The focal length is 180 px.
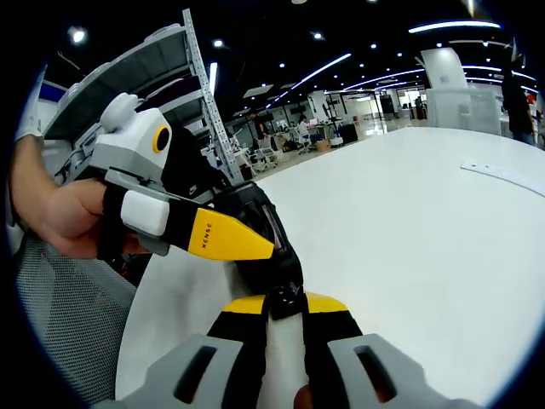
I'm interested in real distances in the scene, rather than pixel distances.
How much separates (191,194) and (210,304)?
0.86 metres

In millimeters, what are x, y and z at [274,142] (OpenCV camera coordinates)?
(-171, -1963, 4993)

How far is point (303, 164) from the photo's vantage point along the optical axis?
0.55 meters

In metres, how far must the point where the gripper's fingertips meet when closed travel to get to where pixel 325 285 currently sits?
0.03

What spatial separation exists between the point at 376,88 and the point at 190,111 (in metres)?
6.58

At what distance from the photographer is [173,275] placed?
0.21 meters

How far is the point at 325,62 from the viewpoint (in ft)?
12.21

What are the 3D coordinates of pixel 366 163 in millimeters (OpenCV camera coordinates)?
(194, -107, 367)

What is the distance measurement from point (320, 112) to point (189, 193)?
5.46 m

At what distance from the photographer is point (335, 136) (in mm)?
4370

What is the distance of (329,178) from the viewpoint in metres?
0.35

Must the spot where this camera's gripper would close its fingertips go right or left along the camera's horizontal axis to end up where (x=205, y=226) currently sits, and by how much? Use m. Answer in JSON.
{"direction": "left", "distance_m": 0.045}

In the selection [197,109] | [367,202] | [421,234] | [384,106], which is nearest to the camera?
[421,234]

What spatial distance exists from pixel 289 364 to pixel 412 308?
0.09 meters

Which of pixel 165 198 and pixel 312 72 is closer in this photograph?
pixel 165 198

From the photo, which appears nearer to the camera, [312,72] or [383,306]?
[383,306]

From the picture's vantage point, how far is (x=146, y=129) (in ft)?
0.35

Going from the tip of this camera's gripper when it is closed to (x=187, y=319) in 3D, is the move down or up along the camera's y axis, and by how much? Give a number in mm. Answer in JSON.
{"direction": "down", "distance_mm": 42}

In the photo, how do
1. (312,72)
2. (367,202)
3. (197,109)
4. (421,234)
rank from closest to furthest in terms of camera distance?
1. (421,234)
2. (367,202)
3. (197,109)
4. (312,72)

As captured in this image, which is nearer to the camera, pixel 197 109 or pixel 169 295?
pixel 169 295

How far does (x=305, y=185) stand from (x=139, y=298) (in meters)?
0.36

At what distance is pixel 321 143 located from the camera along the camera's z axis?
4305mm

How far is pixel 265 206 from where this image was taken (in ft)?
0.43

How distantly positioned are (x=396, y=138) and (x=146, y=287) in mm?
803

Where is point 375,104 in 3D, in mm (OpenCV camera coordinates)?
(3213, -3610, 4779)

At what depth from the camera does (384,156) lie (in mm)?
374

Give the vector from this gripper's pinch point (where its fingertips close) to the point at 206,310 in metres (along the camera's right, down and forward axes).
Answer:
(-0.073, 0.031, 0.014)
